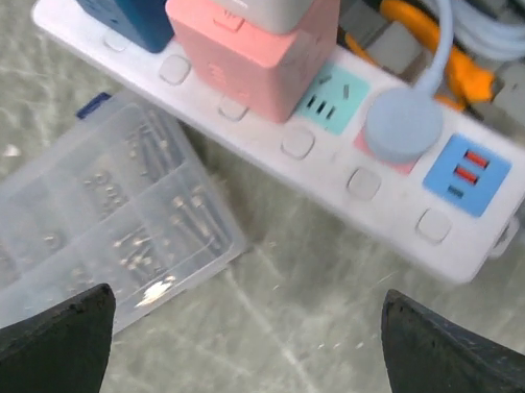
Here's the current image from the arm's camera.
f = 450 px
Horizontally, the round light-blue plug seen at <402, 124> falls on this side of the gripper in the photo: right
Increasing the gripper's distance from the power strip seen at <315, 163> requires a lateral move to the left.
